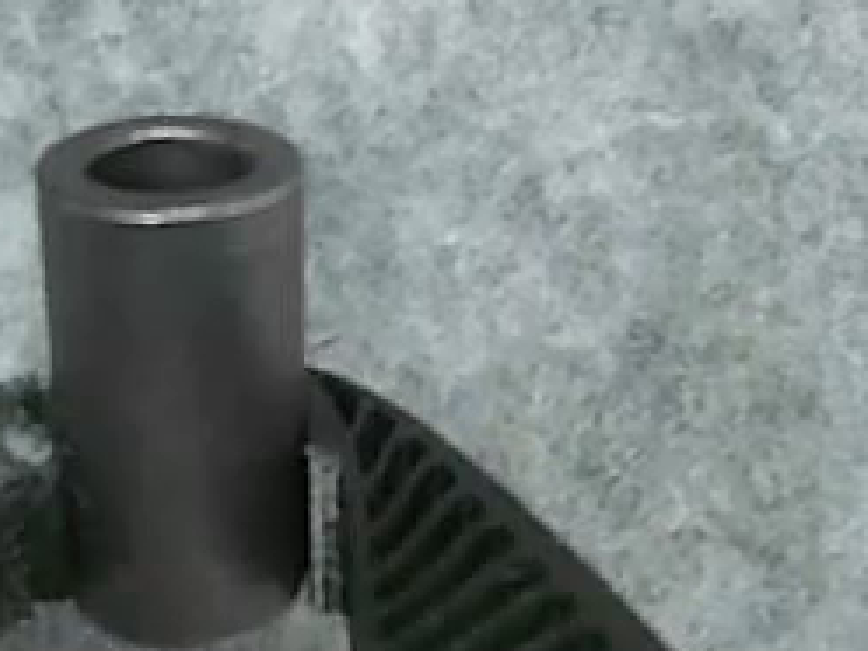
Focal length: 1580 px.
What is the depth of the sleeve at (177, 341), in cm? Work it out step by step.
Actual size ≈ 3.9 cm
Endpoints: (166, 115), (193, 643)
Apparent size = √((193 − 166)² + (643 − 115)²) = 529 px
Depth = focal length × actual size / apparent size = 1580 × 3.9 / 529 = 11.6 cm
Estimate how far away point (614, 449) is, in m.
0.153
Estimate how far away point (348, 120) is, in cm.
14.2
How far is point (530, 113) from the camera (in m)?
0.149
